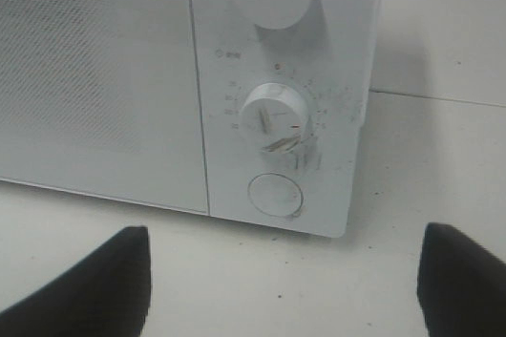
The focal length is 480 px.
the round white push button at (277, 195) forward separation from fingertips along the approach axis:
17 centimeters
